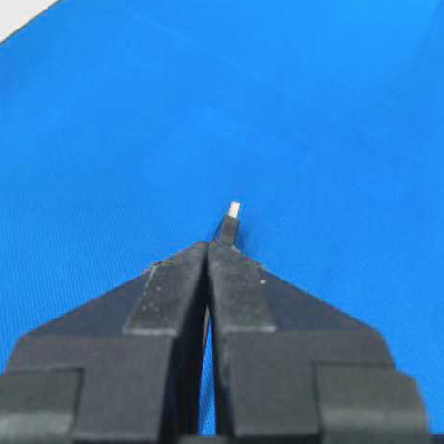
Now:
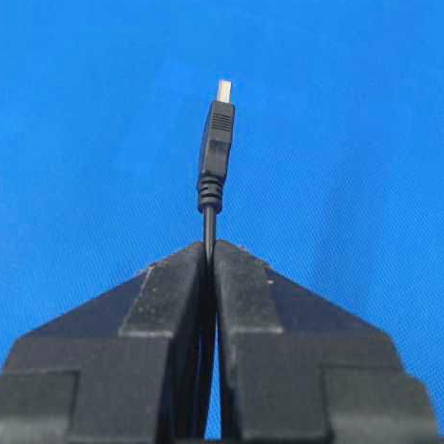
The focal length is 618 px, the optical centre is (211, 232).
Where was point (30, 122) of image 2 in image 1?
[69, 123]
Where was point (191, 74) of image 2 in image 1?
[215, 119]
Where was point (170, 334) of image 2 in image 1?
on the gripper
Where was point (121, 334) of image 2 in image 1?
on the gripper
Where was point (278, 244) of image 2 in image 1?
[272, 268]
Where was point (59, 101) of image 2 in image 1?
[97, 112]
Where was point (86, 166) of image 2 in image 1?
[113, 169]
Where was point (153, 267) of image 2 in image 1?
on the gripper
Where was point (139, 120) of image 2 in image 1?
[165, 143]
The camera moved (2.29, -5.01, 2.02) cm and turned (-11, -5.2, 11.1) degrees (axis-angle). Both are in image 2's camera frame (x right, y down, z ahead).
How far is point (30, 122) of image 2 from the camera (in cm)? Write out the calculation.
In image 1: (69, 123)
Lens distortion: small
Without the rotation = (69, 123) rotated by (11, 5.2, -11.1) degrees = (91, 24)
Disparity in y = 24 - 122 = -98 px
Pixels from centre = 24 - 232 = -208 px
Depth = (focal length * move down - pixels from centre * move ahead) / disparity = (618 * (-5.01) - (-208) * 2.02) / (-98) = (-3096.18 - (-420.16)) / (-98) = -2676.02 / (-98) = 27.3 cm
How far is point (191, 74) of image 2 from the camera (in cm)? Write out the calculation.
In image 1: (215, 119)
Lens distortion: small
Without the rotation = (215, 119) rotated by (11, 5.2, -11.1) degrees = (238, -14)
Disparity in y = -14 - 74 = -88 px
Pixels from centre = -14 - 232 = -246 px
Depth = (focal length * move down - pixels from centre * move ahead) / disparity = (618 * (-5.01) - (-246) * 2.02) / (-88) = (-3096.18 - (-496.92)) / (-88) = -2599.26 / (-88) = 29.5 cm
